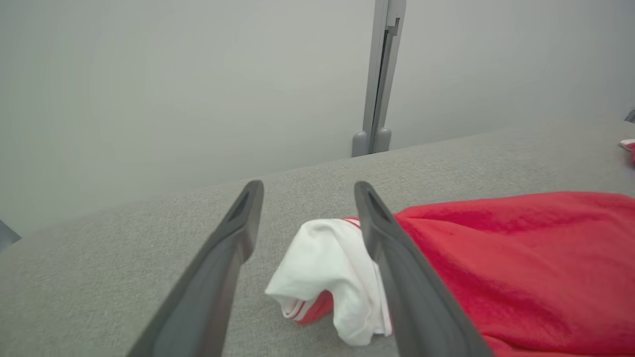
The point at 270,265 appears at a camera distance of 21.6 cm.
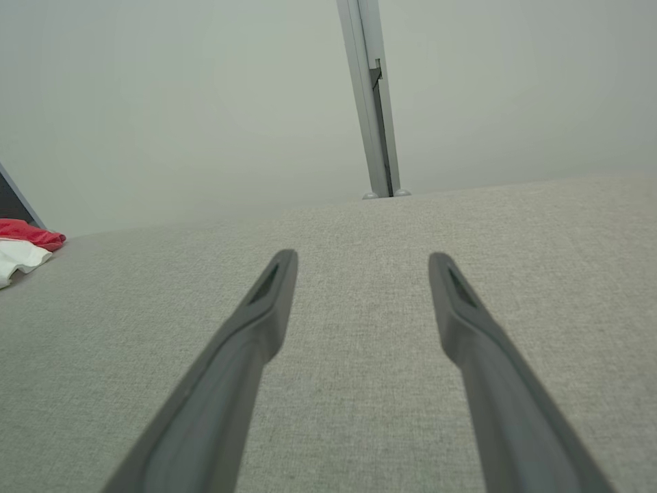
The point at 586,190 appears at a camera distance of 32.9 cm.
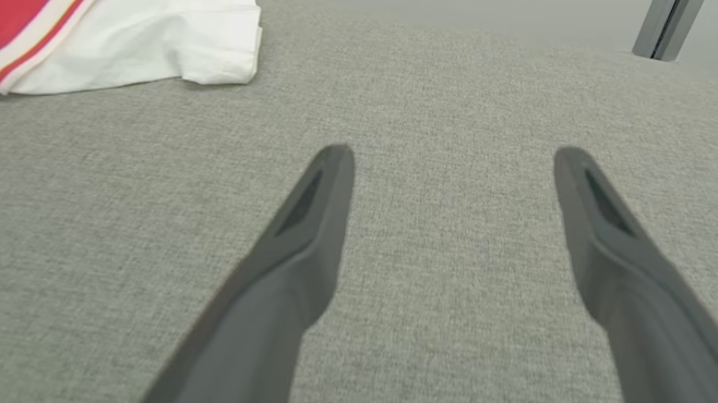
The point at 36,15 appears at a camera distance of 29.9 cm.
